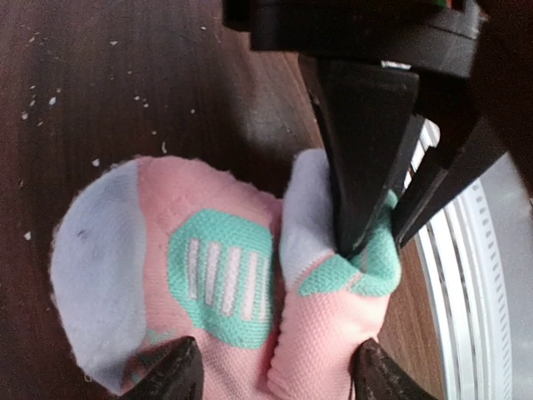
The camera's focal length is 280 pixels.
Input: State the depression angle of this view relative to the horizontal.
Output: 62°.
